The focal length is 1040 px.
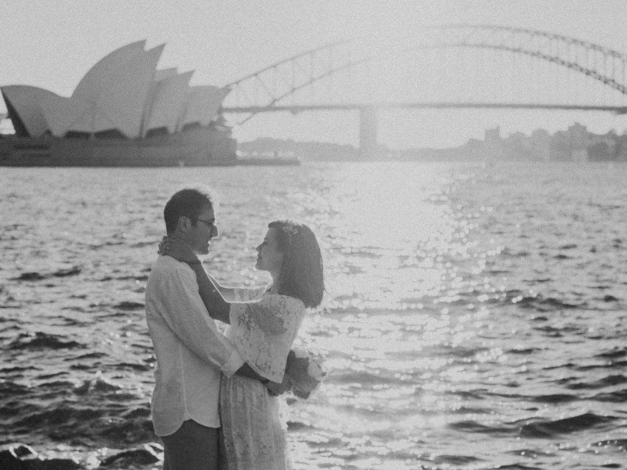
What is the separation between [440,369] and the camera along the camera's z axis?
983 cm

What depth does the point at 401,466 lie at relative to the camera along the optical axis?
6.39 metres

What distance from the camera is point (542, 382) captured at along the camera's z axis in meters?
9.21

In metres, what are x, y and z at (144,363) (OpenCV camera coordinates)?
(-1.58, 1.21, 9.61)

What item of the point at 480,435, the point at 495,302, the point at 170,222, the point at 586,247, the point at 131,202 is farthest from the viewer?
the point at 131,202

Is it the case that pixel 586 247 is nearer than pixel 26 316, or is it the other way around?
pixel 26 316

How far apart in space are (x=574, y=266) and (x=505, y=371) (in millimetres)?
10285

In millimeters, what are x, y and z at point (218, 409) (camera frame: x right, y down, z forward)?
(-295, 543, 3202)

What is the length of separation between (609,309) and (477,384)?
5453mm

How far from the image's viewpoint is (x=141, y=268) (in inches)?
709

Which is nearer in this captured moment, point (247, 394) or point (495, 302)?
point (247, 394)

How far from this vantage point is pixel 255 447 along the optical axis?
3215mm

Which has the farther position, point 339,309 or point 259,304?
point 339,309

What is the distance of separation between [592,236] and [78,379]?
808 inches

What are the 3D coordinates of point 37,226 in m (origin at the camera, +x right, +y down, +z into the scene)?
(-7.34, -0.23, 27.10)

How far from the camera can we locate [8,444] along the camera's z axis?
6.73 meters

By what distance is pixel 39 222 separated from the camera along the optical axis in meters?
28.7

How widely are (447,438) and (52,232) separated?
64.1 feet

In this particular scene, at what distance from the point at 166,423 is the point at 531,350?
8314mm

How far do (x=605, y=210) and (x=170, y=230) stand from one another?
38633mm

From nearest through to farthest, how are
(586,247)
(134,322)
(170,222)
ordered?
(170,222) → (134,322) → (586,247)

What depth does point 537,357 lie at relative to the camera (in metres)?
10.5

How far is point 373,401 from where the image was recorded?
831 cm
